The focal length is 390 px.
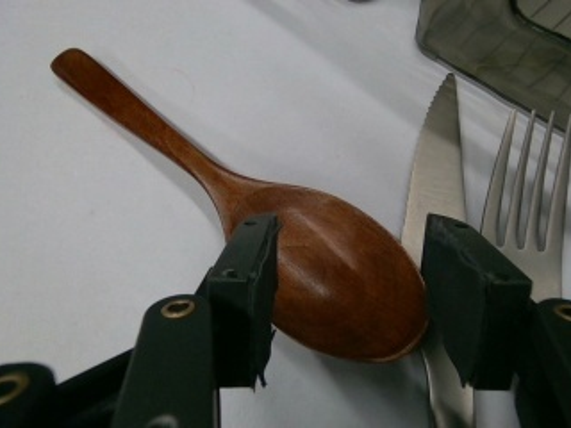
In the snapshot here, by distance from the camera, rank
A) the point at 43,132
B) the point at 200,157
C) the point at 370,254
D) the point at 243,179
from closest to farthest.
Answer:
the point at 370,254 < the point at 243,179 < the point at 200,157 < the point at 43,132

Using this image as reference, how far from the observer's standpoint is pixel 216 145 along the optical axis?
0.15m

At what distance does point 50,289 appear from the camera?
13.2 cm

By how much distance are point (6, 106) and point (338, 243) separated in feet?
0.55

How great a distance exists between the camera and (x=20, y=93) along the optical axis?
178 mm

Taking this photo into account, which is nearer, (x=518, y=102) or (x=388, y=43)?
(x=518, y=102)

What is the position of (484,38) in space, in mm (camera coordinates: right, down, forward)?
(67, -59, 125)

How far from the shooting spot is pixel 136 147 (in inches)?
6.04

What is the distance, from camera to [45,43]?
0.19 metres

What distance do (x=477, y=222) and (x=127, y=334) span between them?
11.3 cm

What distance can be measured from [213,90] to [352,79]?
5.7 cm

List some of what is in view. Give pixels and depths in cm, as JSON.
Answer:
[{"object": "steel knife", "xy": [436, 170], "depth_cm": 12.7}]

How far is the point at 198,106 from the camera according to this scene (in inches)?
6.21

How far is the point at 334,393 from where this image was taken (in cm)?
10.4

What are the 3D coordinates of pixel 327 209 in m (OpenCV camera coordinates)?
(0.011, -0.001, 0.096)

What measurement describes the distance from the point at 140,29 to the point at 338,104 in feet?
0.35

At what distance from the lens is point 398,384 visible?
10.2 centimetres

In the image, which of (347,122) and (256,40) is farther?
(256,40)
